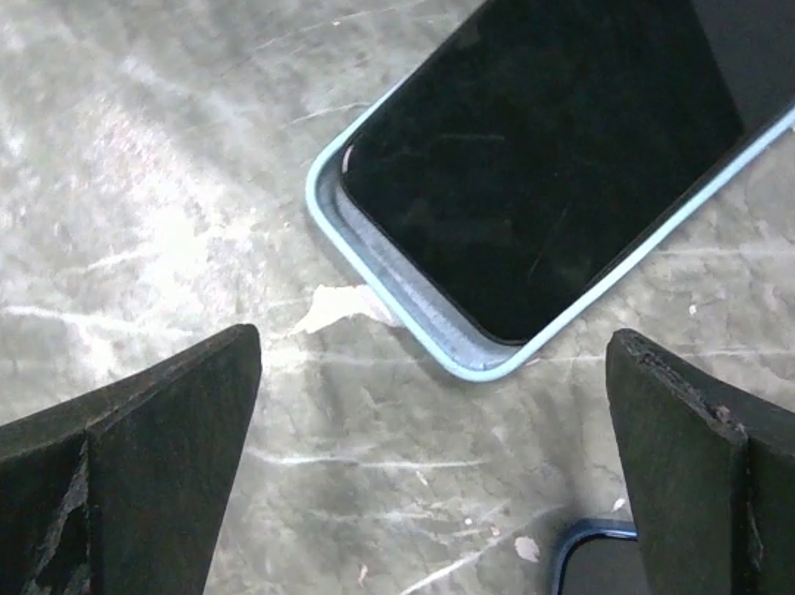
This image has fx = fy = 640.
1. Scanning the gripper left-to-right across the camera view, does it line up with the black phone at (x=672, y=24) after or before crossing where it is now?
after
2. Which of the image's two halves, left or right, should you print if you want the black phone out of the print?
left
